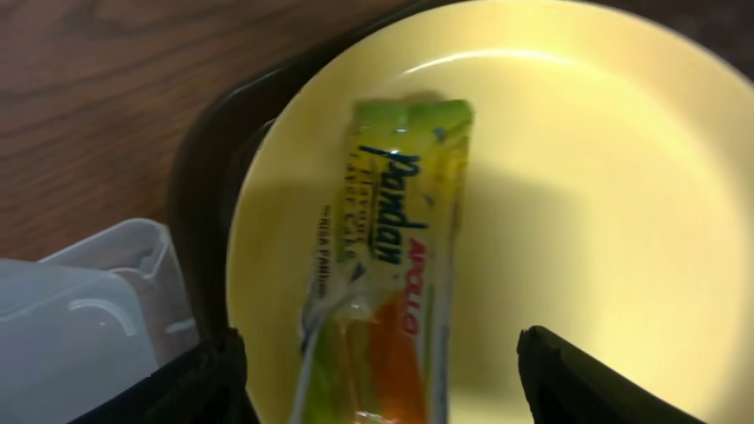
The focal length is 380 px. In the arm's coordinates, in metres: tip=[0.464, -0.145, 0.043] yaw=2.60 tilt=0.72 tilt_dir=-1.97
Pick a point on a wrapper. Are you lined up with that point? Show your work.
Wrapper: at (394, 271)
Spot straight below the gripper: (385, 341)
Offset right in the picture ≈ 0.002 m
Offset up in the picture ≈ 0.021 m
Picture right, in the arm's axes = (cos(yaw), sin(yaw)) = (cos(2.60), sin(2.60)) = (-0.857, 0.516)
Picture up, in the arm's axes = (-sin(yaw), cos(yaw)) = (-0.516, -0.857)
Move = offset right × picture right + offset up × picture up = 0.002 × (-0.857, 0.516) + 0.021 × (-0.516, -0.857) = (-0.013, -0.017) m
Target = tip + move = (0.464, -0.145) + (-0.013, -0.017) = (0.451, -0.162) m
Distance to move = √((-0.013)² + (-0.017)²) = 0.021 m
Lined up (within 0.02 m)? 0.021 ≥ 0.02, so no
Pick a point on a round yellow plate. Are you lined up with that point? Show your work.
Round yellow plate: at (589, 176)
Spot straight below the gripper: (385, 341)
Offset right in the picture ≈ 0.072 m
Offset up in the picture ≈ 0.057 m
Picture right, in the arm's axes = (cos(yaw), sin(yaw)) = (cos(2.60), sin(2.60)) = (-0.857, 0.516)
Picture up, in the arm's axes = (-sin(yaw), cos(yaw)) = (-0.516, -0.857)
Move = offset right × picture right + offset up × picture up = 0.072 × (-0.857, 0.516) + 0.057 × (-0.516, -0.857) = (-0.091, -0.012) m
Target = tip + move = (0.464, -0.145) + (-0.091, -0.012) = (0.373, -0.157) m
Distance to move = √((-0.091)² + (-0.012)²) = 0.092 m
Lined up (within 0.02 m)? 0.092 ≥ 0.02, so no
